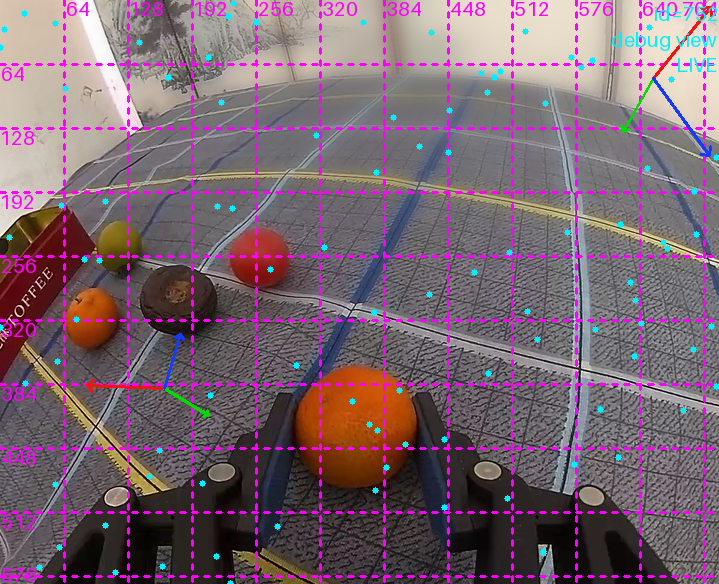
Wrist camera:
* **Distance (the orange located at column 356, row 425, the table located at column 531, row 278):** 114 mm
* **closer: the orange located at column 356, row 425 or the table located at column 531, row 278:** The orange
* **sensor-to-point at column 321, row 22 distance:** 795 mm
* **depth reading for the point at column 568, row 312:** 142 mm
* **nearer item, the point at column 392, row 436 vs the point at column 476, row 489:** The point at column 476, row 489
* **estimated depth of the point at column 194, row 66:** 1117 mm
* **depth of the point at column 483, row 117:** 308 mm
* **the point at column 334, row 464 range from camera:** 94 mm
